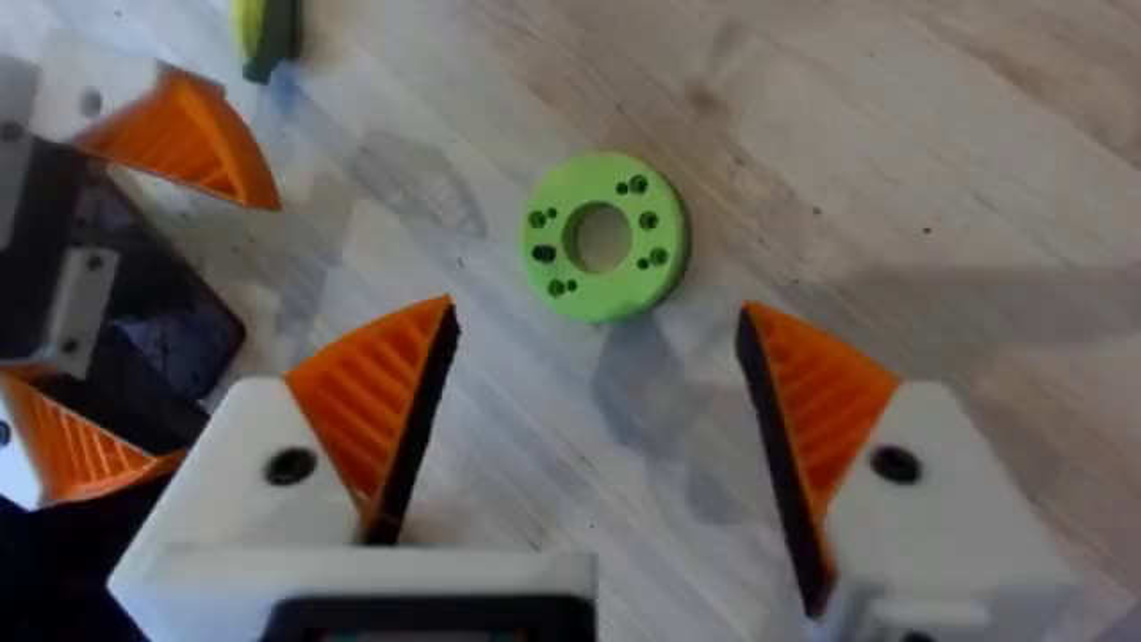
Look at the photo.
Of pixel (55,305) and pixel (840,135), pixel (840,135) is lower.
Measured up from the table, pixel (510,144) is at 0.0 centimetres.
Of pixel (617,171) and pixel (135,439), pixel (135,439) is higher.
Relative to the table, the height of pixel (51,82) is 17.7 centimetres.
